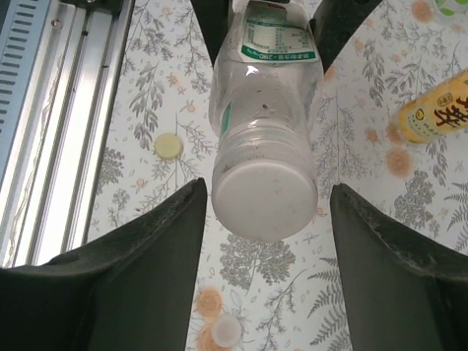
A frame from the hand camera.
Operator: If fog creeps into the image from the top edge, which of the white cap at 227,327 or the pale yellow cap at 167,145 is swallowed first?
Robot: the pale yellow cap
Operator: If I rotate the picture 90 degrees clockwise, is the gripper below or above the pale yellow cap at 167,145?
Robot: below
